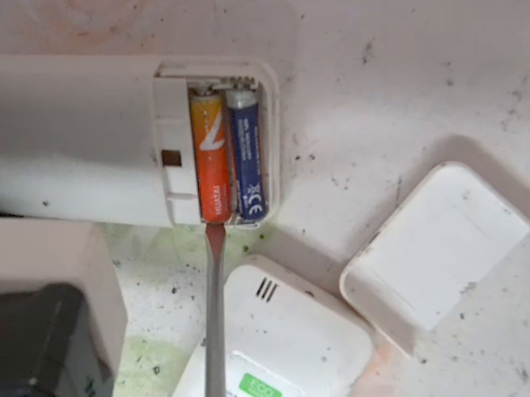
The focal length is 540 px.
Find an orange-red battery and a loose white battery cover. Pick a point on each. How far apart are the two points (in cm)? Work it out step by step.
Orange-red battery: pixel (209, 149), depth: about 16.7 cm
Loose white battery cover: pixel (435, 246), depth: about 18.1 cm
Offset across the image: about 8.0 cm
Depth offset = 18.1 - 16.7 = 1.4 cm
Total distance = sqrt(offset across the image^2 + depth offset^2) = sqrt(8.0^2 + 1.4^2) = 8.1 cm
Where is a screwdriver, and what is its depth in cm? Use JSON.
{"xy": [214, 351], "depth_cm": 13.2}
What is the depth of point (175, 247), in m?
0.21
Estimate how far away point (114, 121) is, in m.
0.17
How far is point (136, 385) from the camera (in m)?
0.23
